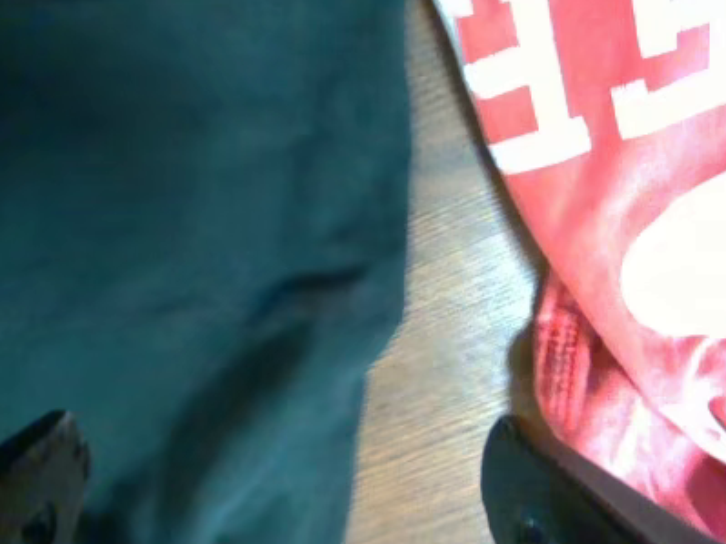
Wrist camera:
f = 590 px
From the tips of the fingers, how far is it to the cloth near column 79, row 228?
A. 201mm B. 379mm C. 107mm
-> C. 107mm
